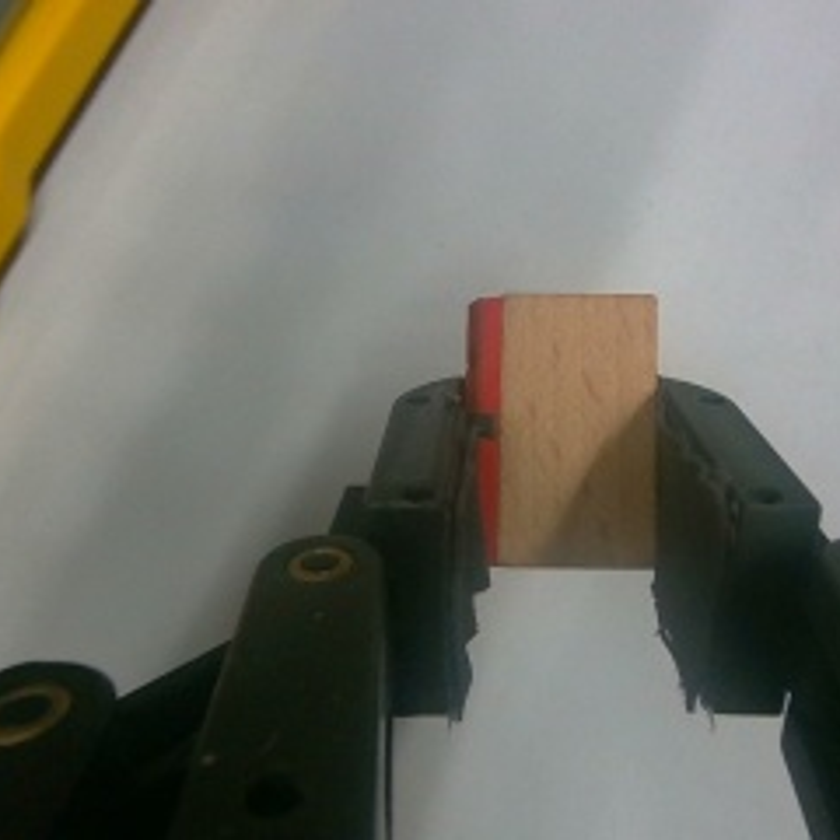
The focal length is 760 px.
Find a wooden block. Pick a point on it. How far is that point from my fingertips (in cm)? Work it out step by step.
Where the fingertips would meet: pixel (551, 471), depth: about 11.4 cm
Wooden block: pixel (575, 337), depth: about 8.7 cm
Ahead = object depth - fingertip depth = 8.7 - 11.4 = -2.7 cm
Right of the fingertips: about 0.1 cm
Down from the fingertips: about -1.7 cm
Distance = sqrt(ahead^2 + right^2 + down^2) = sqrt((-2.7)^2 + 0.1^2 + (-1.7)^2) = 3.2 cm
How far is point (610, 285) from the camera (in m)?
0.181
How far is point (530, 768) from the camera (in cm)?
15.9
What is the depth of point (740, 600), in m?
0.069
